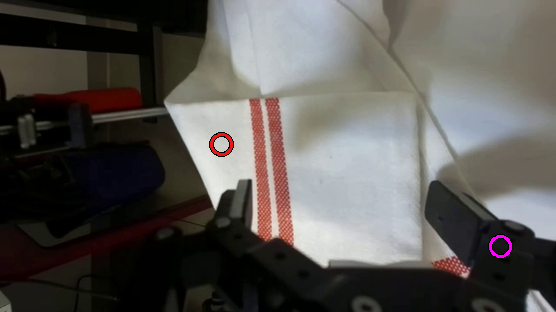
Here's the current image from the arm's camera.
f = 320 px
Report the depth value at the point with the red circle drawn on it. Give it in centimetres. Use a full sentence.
In camera coordinates, the point with the red circle drawn on it has a depth of 20.0 cm.
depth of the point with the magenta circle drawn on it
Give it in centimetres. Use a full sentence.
Along the camera's viewing axis, the point with the magenta circle drawn on it is 9.8 cm out.
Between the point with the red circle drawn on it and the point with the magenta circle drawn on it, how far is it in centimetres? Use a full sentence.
The segment joining the point with the magenta circle drawn on it and the point with the red circle drawn on it has a length of 15.0 cm.
